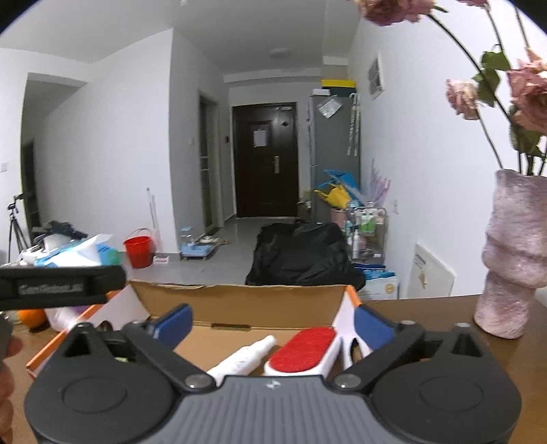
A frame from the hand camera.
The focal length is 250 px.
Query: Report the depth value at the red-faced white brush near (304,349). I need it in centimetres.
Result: 23.2 cm
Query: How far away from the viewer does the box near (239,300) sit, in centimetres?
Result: 33.6 cm
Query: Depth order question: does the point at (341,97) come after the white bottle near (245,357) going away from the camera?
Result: yes
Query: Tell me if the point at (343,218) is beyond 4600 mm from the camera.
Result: no
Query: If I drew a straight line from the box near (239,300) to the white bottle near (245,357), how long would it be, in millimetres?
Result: 96 mm
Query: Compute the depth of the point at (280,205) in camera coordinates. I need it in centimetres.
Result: 459.1 cm
